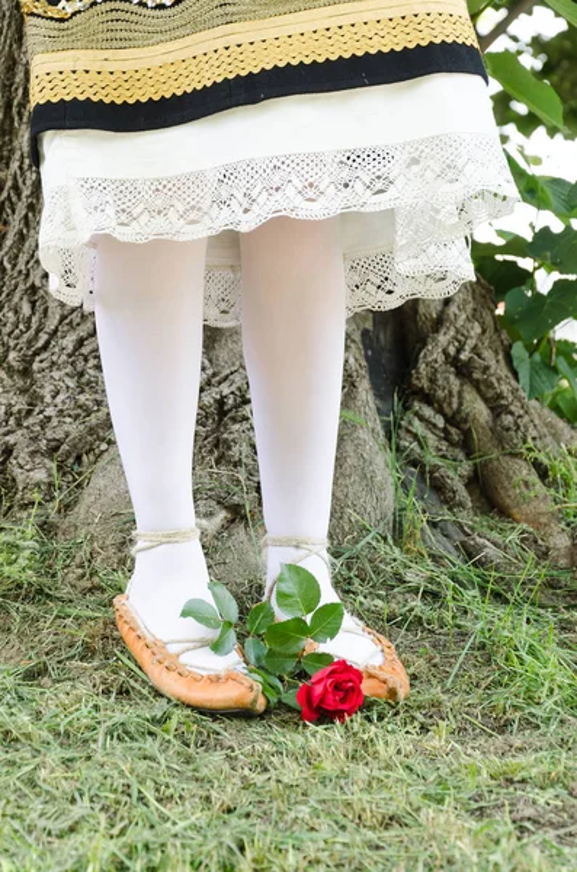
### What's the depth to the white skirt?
131 centimetres

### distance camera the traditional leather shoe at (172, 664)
141 centimetres

